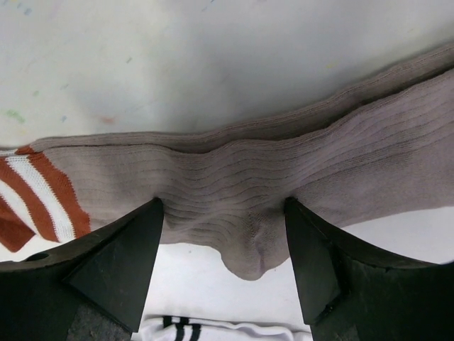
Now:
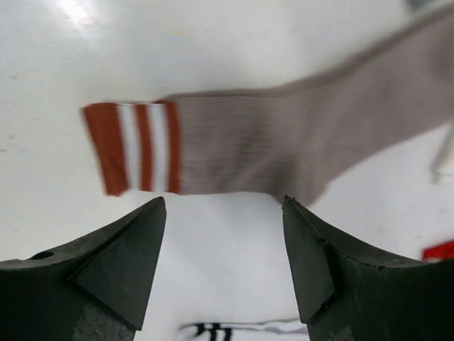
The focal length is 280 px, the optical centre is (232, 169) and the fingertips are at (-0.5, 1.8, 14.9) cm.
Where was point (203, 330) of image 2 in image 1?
[170, 324]
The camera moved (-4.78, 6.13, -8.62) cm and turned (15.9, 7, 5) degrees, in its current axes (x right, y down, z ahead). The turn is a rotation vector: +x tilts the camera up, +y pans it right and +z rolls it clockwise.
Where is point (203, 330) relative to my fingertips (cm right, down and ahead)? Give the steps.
Same point in image 1: (170, 324)
Lens distortion: small
With the camera's turn undone = (170, 324) rotated by (-15.9, -7, -5) degrees = (135, 466)
Parallax in y = 466 - 330 = 136 px
Pixels from centre = 466 - 169 = 297 px
Depth = (focal length * move down - pixels from centre * move ahead) / parallax = (280 * 6.13 - 297 * (-8.62)) / 136 = (1716.4 - (-2560.14)) / 136 = 4276.54 / 136 = 31.4 cm
Right of the camera ~ -3.3 cm
Down from the camera ~ 18.3 cm
From the fingertips = (right, down, depth) - fingertips = (-3.3, 18.3, 31.4) - (-0.5, 1.8, 14.9) = (-2.8, 16.5, 16.5) cm
If I closed now, would that point be between the fingertips? no
